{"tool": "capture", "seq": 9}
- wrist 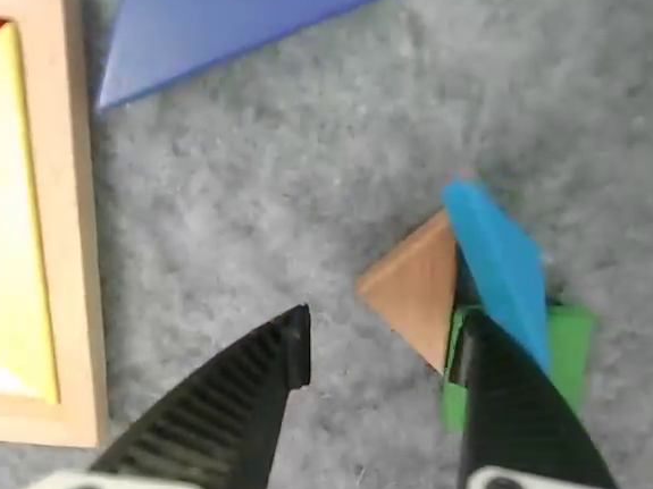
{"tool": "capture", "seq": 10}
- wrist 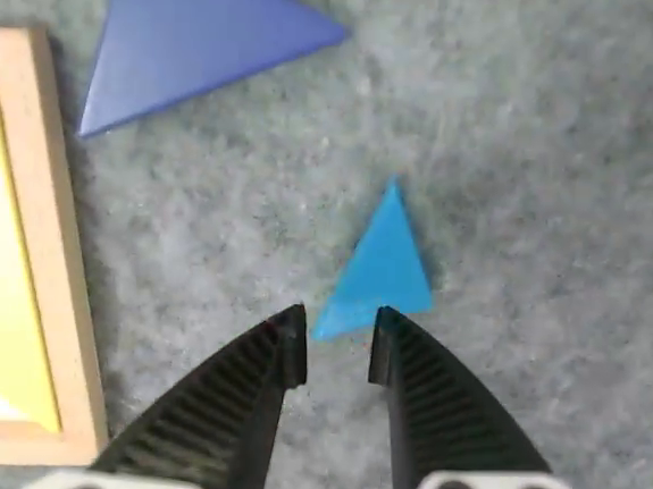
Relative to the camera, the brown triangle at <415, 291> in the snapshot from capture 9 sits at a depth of 13 cm.
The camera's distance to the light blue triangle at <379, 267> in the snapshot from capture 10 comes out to 13 cm.
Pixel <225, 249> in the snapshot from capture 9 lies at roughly 13 cm from the camera.
